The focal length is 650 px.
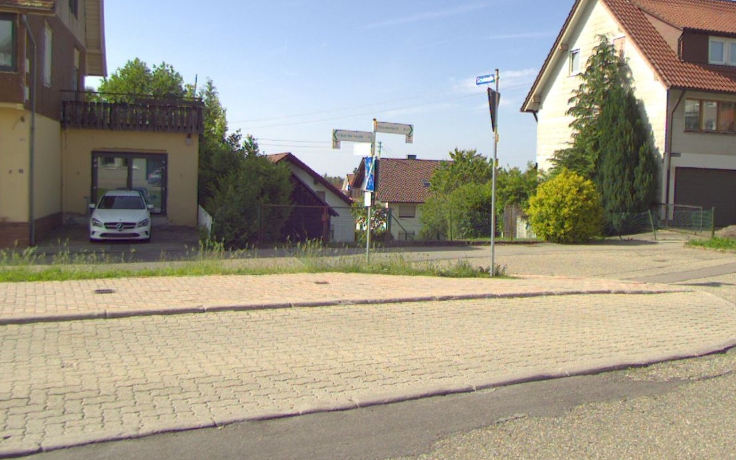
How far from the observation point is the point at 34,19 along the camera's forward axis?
19280 mm

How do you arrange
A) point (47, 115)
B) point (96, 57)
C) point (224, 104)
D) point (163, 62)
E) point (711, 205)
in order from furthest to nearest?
point (163, 62) > point (224, 104) > point (96, 57) > point (711, 205) > point (47, 115)

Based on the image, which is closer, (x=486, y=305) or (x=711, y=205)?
(x=486, y=305)

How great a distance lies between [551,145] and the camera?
34.0 metres

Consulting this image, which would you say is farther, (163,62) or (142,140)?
(163,62)

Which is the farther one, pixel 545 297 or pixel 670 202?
pixel 670 202

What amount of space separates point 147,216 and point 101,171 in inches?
226

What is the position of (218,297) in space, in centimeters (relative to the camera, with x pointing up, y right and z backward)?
(-72, -168, -734)

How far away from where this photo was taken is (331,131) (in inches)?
478

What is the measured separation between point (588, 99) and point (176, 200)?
18.3 meters

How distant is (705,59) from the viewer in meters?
28.0

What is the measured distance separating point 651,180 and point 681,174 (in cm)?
191

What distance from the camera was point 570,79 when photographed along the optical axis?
106 ft

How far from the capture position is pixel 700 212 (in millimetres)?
24358

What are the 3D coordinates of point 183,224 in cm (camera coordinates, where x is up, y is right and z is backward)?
(21, -689, -2430)

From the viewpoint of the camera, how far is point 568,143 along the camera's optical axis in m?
32.6

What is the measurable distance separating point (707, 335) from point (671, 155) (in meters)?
22.2

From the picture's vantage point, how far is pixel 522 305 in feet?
27.3

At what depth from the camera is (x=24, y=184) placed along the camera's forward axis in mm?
19071

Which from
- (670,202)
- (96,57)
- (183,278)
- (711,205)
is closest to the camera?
(183,278)

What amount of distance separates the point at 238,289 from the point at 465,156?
4549 cm

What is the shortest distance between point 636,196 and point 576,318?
21261 millimetres

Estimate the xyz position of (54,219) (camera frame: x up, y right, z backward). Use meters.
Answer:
(0.36, -10.92, -22.58)
